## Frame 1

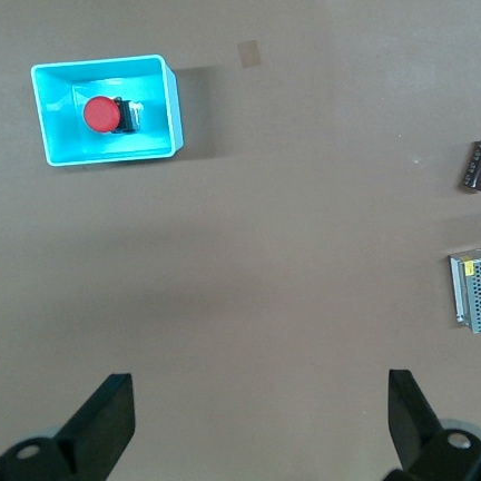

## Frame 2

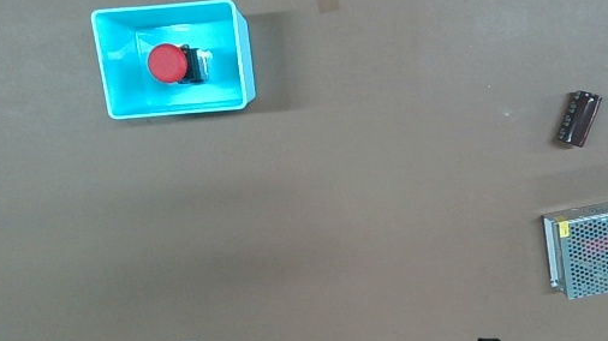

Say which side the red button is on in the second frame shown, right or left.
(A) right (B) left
(B) left
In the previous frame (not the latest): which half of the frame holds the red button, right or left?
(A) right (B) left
(B) left
